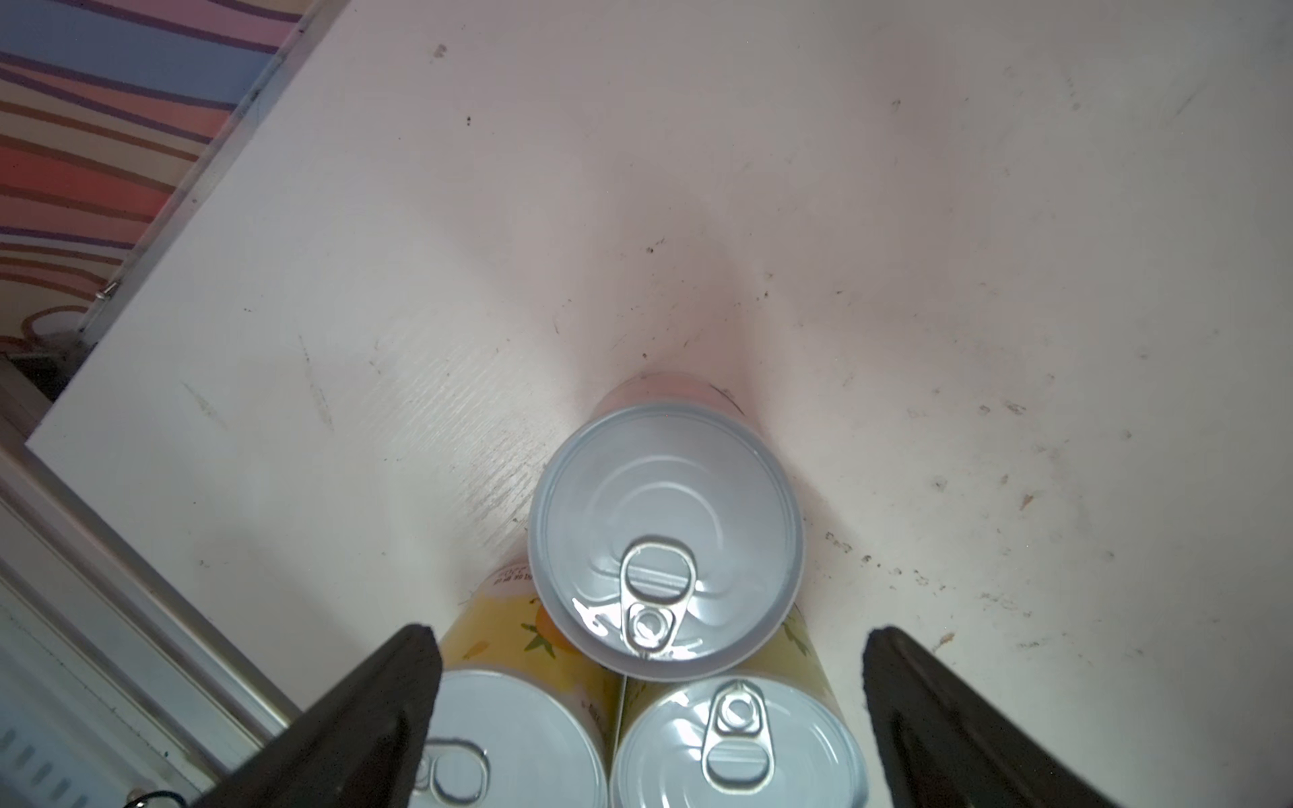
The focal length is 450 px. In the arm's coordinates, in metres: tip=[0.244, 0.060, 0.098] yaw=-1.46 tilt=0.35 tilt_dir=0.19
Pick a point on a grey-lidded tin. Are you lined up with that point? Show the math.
Grey-lidded tin: pixel (667, 531)
Where the gripper would land: (651, 577)
Error right in the image ~ 0.004 m
Error up in the image ~ 0.013 m
Image right, in the arm's axes = (cos(yaw), sin(yaw)) = (cos(-1.46), sin(-1.46)) = (0.111, -0.994)
Image up, in the arm's axes = (-sin(yaw), cos(yaw)) = (0.994, 0.111)
Move = error right * image right + error up * image up = 0.004 * (0.111, -0.994) + 0.013 * (0.994, 0.111) = (0.013, -0.003) m
Goal = tip + move = (0.244, 0.060) + (0.013, -0.003) = (0.257, 0.057) m
Length of the move = sqrt(0.013**2 + (-0.003)**2) = 0.013 m
Lined up (within 0.02 m)? 0.013 < 0.02, so yes
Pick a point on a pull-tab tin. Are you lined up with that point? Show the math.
Pull-tab tin: pixel (653, 615)
Where the gripper would land: (651, 577)
Error right in the image ~ 0.001 m
Error up in the image ~ -0.010 m
Image right, in the arm's axes = (cos(yaw), sin(yaw)) = (cos(-1.46), sin(-1.46)) = (0.111, -0.994)
Image up, in the arm's axes = (-sin(yaw), cos(yaw)) = (0.994, 0.111)
Move = error right * image right + error up * image up = 0.001 * (0.111, -0.994) + (-0.010) * (0.994, 0.111) = (-0.010, -0.002) m
Goal = tip + move = (0.244, 0.060) + (-0.010, -0.002) = (0.234, 0.058) m
Length of the move = sqrt((-0.010)**2 + (-0.002)**2) = 0.010 m
Lined up (within 0.02 m)? 0.010 < 0.02, so yes
